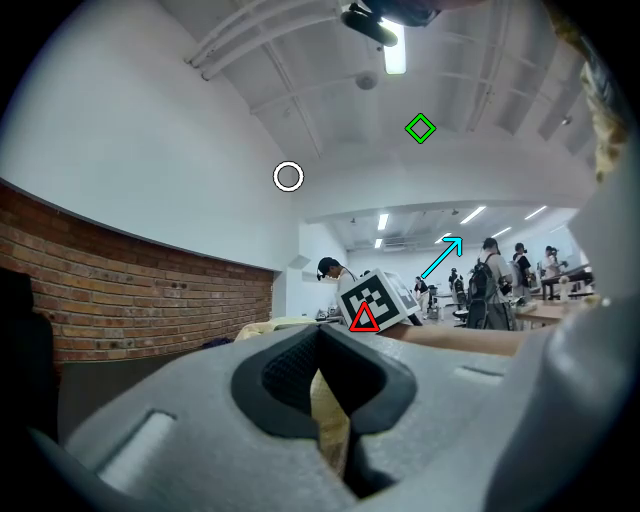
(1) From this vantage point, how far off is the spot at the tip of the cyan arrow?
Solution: 4.44 metres
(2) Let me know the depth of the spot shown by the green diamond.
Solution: 1.56 metres
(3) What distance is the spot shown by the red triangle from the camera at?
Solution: 0.16 metres
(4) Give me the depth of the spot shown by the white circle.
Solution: 2.04 metres
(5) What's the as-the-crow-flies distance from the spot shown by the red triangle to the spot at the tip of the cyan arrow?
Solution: 6.78 metres
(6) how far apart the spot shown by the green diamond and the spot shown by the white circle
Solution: 2.09 metres
